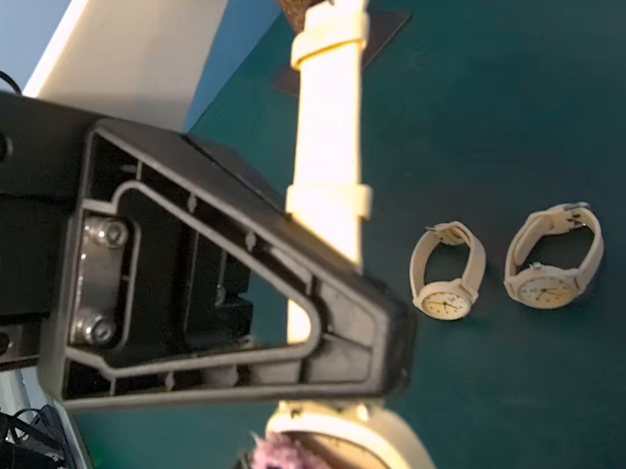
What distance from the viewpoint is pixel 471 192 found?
40.4cm

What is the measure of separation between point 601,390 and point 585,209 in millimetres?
109

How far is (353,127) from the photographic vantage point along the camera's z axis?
0.093m

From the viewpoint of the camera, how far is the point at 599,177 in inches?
14.15

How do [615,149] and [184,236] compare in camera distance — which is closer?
[184,236]

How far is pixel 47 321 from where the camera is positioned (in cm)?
11.2

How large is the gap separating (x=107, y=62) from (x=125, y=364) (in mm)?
69

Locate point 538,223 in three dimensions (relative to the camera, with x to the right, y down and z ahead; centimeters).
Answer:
(14.9, -0.8, 34.4)

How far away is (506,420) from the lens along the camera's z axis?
301mm

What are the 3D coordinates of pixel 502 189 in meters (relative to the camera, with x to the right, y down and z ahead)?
(0.144, -0.033, 0.392)

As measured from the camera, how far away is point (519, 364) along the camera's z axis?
0.315 m

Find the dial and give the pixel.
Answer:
[369, 467]

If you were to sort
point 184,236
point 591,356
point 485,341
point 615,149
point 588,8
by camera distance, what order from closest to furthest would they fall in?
point 184,236 < point 591,356 < point 485,341 < point 615,149 < point 588,8

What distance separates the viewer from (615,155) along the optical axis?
36.5 cm

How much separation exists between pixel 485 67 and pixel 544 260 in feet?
0.696

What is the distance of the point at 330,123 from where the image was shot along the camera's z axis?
95 millimetres

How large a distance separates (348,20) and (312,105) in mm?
17

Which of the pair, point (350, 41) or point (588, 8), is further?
point (588, 8)
